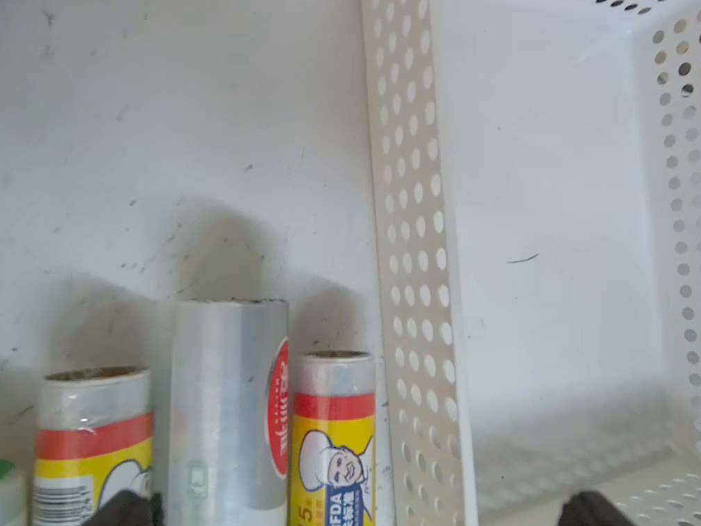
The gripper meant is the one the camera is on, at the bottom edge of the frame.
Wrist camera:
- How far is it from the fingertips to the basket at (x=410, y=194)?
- Approx. 14.6 cm
